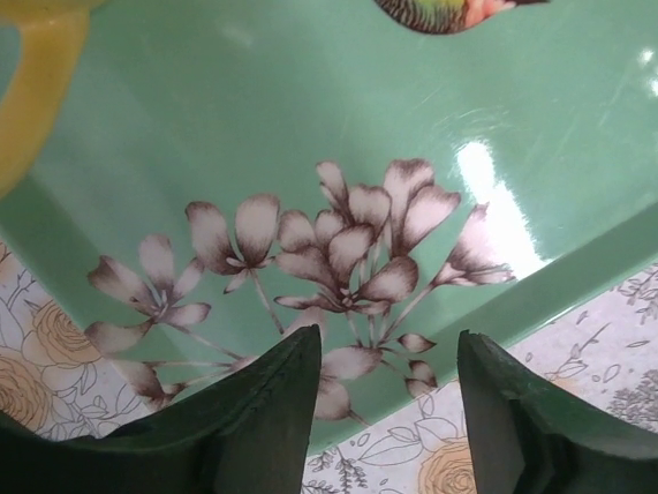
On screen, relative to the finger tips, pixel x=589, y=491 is lower.
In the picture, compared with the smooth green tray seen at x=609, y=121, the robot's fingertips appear lower.
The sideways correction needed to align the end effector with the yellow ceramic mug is 0.081m to the left.
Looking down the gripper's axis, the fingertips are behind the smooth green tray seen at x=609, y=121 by 0.064m.
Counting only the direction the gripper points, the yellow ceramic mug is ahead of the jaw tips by 0.042m.
